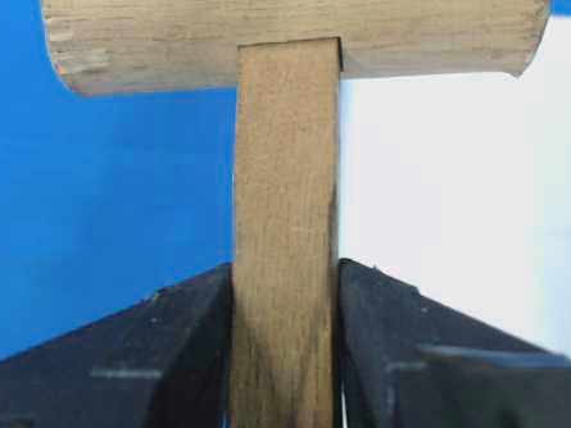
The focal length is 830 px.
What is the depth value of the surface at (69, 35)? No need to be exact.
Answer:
6 inches
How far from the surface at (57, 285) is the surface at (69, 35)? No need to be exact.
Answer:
8 inches
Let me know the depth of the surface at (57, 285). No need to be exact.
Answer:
14 inches
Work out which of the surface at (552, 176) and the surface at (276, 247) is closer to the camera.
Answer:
the surface at (276, 247)
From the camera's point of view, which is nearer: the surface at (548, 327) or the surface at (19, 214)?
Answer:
the surface at (548, 327)
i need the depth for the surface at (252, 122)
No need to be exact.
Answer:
6 inches
